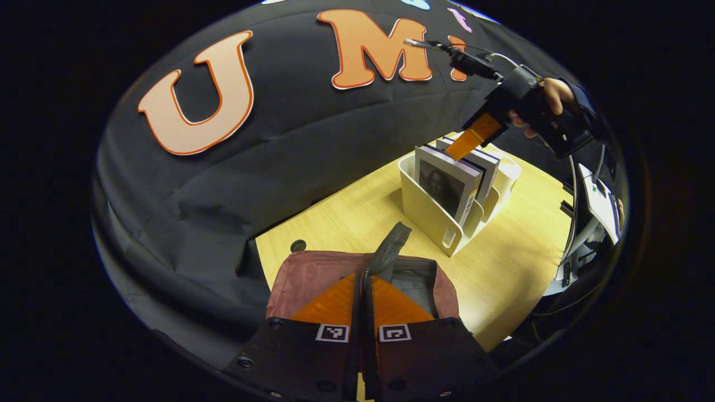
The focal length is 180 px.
Measured from the camera, point (318, 190) is 56.3 centimetres away.
Comparing how far point (499, 234) and point (472, 172) are from the camera, the farther is point (499, 234).
Point (334, 167) has a depth from the camera of 52.3 centimetres.
Point (326, 297) appears at a camera distance of 10.1 centimetres.
